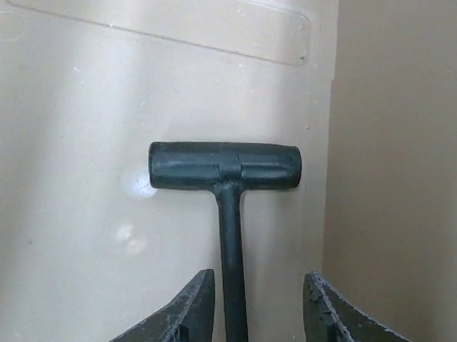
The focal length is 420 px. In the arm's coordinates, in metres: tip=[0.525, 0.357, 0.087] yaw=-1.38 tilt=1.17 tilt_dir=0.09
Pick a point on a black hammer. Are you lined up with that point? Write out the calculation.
Black hammer: at (225, 169)
Going straight down, the gripper lands at: (237, 296)
Offset right in the picture ~ -0.008 m
Offset up in the picture ~ 0.059 m
Picture right, in the arm's axes = (cos(yaw), sin(yaw)) = (cos(-1.38), sin(-1.38)) = (0.190, -0.982)
Picture up, in the arm's axes = (-sin(yaw), cos(yaw)) = (0.982, 0.190)
Move = offset right * picture right + offset up * picture up = -0.008 * (0.190, -0.982) + 0.059 * (0.982, 0.190) = (0.056, 0.019) m
Goal = tip + move = (0.525, 0.357) + (0.056, 0.019) = (0.581, 0.376) m
Length of the move = sqrt(0.056**2 + 0.019**2) = 0.059 m
Lined up (within 0.02 m)? 0.059 >= 0.02, so no
